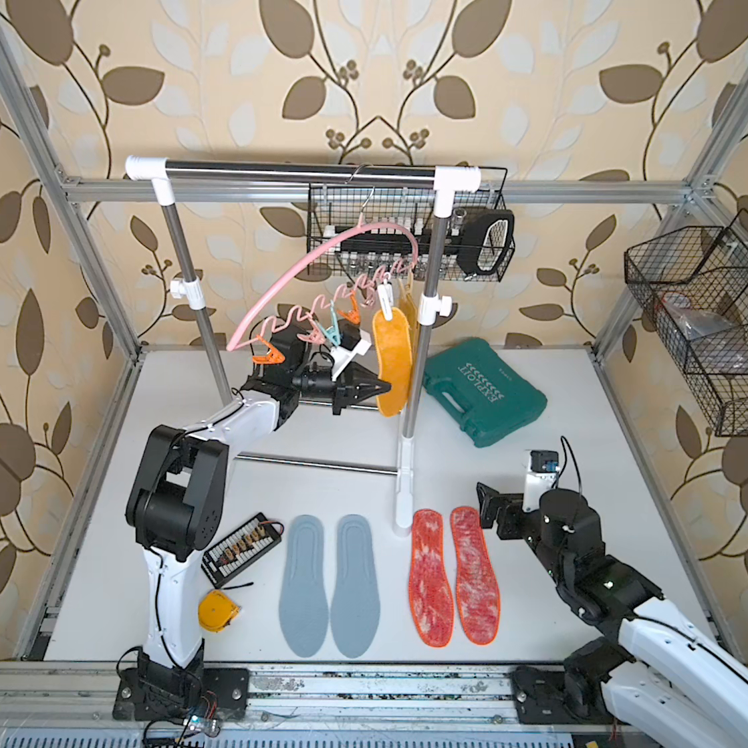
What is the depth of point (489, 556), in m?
0.89
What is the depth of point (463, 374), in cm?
111.1
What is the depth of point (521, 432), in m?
1.06
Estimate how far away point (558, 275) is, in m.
1.10
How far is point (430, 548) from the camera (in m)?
0.89
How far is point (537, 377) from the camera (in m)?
1.16
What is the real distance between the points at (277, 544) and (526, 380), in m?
0.65
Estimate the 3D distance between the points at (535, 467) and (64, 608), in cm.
81.5
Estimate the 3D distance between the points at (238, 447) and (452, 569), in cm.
47.8
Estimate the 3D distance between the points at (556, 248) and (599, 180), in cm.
15.5
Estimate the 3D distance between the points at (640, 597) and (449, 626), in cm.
33.4
